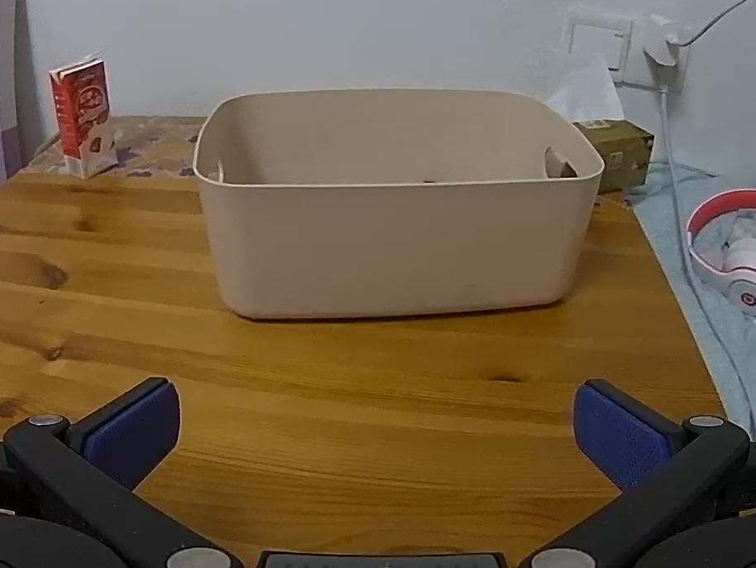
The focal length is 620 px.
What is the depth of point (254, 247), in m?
0.399
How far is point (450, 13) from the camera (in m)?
0.731
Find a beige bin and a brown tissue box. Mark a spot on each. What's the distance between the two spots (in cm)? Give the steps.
Beige bin: at (351, 202), depth ≈ 38.2 cm
Brown tissue box: at (622, 142), depth ≈ 62.3 cm
Offset in the image plane ≈ 28.8 cm
Depth offset = 62.3 − 38.2 = 24.1 cm
Straight-line distance = √(offset in the image plane² + depth offset²) = √(28.8² + 24.1²) = 37.6 cm
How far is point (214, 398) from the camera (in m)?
0.378
